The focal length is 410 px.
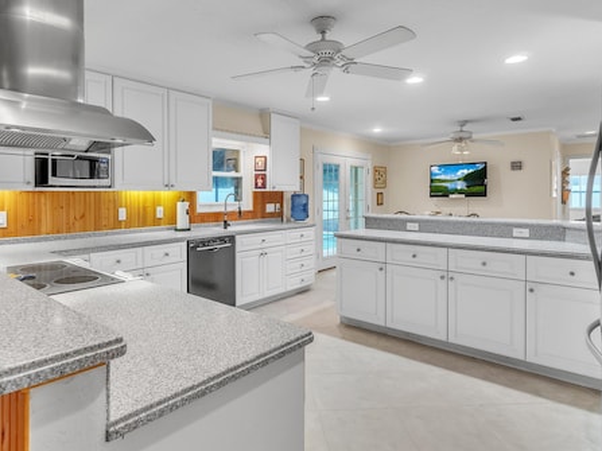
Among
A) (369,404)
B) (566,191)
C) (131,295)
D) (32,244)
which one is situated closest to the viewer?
(131,295)

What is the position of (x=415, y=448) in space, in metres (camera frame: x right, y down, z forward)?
(0.59, 1.16, 2.27)

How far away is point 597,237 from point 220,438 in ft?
10.1

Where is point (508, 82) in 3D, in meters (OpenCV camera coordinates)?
(2.05, -1.43, 4.18)

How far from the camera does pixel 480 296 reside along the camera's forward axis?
3.31 m

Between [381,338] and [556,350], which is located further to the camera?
[381,338]

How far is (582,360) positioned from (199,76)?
366 centimetres

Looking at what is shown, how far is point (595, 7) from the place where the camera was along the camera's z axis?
2.48 meters

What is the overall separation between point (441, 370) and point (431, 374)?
115 mm

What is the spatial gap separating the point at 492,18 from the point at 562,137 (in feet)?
23.6

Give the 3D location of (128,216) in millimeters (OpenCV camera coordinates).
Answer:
(-1740, -100, 3996)

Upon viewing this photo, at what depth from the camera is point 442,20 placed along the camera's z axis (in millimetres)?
2604

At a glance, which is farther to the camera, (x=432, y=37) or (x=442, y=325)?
(x=442, y=325)

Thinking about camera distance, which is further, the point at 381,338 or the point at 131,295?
the point at 381,338

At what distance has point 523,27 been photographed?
276 cm

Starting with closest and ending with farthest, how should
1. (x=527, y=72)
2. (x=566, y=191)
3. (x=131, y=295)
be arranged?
(x=131, y=295) < (x=527, y=72) < (x=566, y=191)

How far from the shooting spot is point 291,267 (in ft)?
16.9

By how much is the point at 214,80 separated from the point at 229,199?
174 cm

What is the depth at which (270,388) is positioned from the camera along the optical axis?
3.87 ft

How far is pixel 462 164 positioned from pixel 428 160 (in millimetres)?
662

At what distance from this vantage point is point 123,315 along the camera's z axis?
140cm

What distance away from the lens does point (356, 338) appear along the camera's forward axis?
3.79 metres

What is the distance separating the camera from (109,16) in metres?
2.38
